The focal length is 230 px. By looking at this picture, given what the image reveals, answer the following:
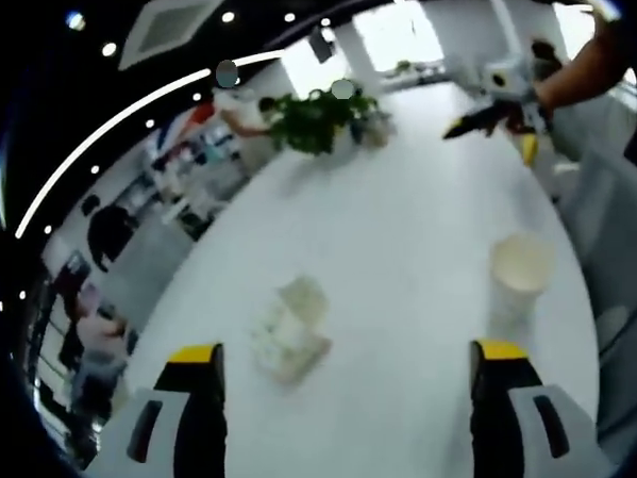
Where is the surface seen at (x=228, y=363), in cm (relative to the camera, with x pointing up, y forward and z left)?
(-23.0, 35.6, 17.6)

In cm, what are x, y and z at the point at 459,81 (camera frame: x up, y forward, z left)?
(304.9, 287.8, -255.4)

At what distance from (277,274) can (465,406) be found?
418mm

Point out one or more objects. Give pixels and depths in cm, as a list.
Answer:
- leafy green plant (318, 119): 61.8 cm
- upright paper cup (520, 274): 15.2 cm

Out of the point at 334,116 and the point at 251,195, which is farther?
the point at 251,195

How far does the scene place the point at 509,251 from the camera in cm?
16.6

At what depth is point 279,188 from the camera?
875mm

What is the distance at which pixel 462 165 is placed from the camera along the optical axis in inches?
17.34

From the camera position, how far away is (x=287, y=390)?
27.0 centimetres

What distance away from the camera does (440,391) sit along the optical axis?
179 mm

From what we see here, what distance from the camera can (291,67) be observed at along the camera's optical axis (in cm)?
456.7

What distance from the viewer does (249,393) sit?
29.0 centimetres

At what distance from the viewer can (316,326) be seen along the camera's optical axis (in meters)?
0.331

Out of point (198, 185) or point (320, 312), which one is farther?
point (198, 185)

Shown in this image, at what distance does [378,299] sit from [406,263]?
7.4 centimetres

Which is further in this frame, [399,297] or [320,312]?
[320,312]

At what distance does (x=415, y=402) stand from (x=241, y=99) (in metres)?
1.705
